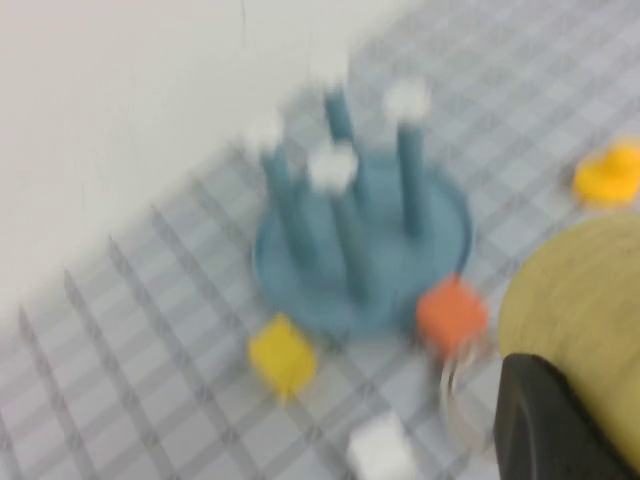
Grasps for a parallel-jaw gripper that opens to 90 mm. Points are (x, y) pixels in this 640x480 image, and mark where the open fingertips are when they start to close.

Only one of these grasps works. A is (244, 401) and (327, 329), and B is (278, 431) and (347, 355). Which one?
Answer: A

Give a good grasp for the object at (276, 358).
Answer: [[256, 389], [314, 339]]

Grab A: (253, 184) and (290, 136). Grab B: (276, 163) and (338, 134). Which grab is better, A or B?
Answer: A

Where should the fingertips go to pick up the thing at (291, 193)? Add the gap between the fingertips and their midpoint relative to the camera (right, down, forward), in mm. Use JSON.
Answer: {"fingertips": [[241, 172], [305, 148]], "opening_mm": 49, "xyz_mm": [-35, -61, 432]}

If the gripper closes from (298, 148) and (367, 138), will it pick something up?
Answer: No

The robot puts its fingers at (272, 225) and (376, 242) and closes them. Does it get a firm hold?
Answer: No

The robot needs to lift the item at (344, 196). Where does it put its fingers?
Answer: [[303, 199], [377, 192]]

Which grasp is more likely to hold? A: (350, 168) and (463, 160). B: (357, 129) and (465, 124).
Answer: B

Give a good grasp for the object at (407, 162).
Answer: [[374, 136], [446, 124]]

